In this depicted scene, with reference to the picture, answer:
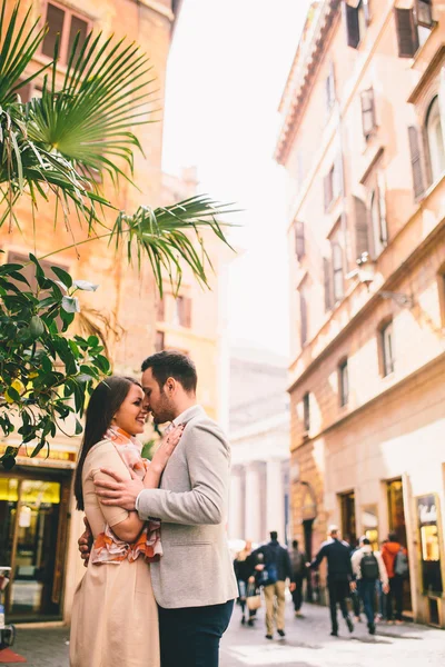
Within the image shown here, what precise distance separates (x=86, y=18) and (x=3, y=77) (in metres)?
11.7

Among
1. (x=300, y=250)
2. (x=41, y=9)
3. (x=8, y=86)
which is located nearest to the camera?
(x=8, y=86)

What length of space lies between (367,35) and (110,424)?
19031mm

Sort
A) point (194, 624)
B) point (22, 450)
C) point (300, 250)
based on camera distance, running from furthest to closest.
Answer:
1. point (300, 250)
2. point (22, 450)
3. point (194, 624)

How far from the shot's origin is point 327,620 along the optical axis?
15.1 m

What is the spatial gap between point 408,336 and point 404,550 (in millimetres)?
4835

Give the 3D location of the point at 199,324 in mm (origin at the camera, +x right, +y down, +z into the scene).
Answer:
(-1168, -484, 33531)

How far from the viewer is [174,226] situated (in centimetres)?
551

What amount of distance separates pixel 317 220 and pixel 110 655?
22972 millimetres

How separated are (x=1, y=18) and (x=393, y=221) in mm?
13304

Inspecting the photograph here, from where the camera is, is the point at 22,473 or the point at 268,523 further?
the point at 268,523

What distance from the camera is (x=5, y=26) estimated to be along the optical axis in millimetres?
13102

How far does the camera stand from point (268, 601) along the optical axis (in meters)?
11.9

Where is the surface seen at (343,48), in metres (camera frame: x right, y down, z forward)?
(4.06, -9.59, 22.00)

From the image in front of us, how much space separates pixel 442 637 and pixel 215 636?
10683mm

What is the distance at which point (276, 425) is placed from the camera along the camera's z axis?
1784 inches

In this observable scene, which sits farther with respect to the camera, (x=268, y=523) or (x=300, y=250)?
(x=268, y=523)

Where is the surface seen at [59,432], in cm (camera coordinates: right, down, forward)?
(-306, 187, 1229)

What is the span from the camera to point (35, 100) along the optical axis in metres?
4.92

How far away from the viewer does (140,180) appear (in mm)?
14383

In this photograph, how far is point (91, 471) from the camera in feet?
8.54

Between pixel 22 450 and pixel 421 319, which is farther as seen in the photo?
pixel 421 319

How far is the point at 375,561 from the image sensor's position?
1286cm
